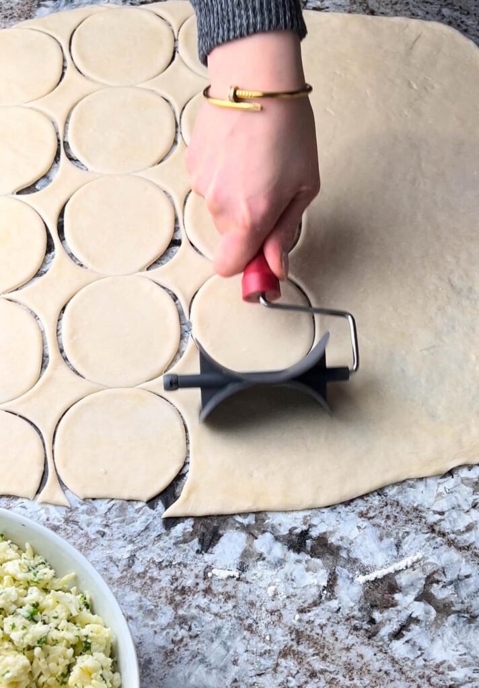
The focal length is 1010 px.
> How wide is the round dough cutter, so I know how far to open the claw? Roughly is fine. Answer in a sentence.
The width across the round dough cutter works out to 13cm.
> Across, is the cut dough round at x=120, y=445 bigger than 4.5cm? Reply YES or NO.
YES.
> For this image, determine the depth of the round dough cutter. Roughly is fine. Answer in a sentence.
The depth of the round dough cutter is 62cm.
